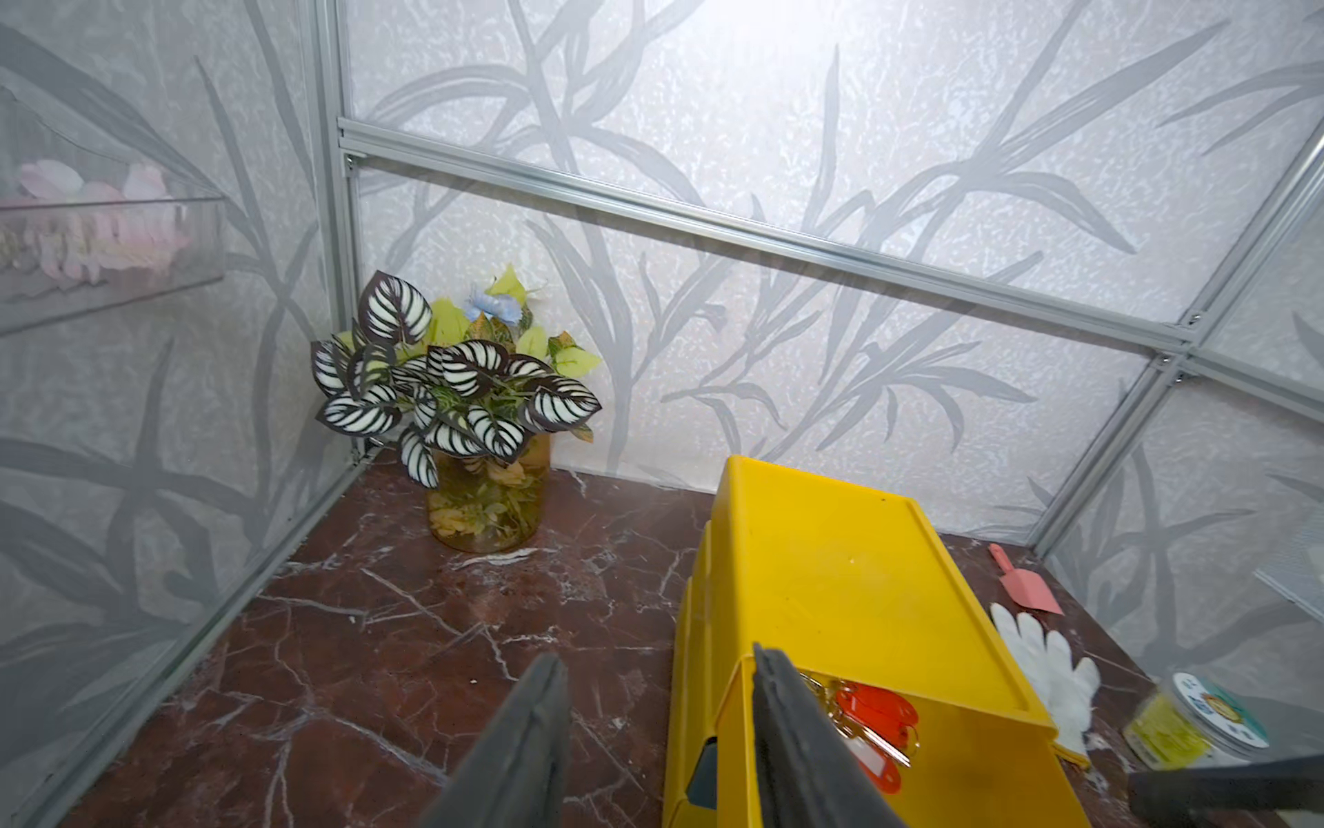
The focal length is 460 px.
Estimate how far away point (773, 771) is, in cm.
7.8
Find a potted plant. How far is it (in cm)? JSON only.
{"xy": [443, 372], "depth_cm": 37.2}
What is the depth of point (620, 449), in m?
0.77
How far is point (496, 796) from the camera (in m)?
0.06
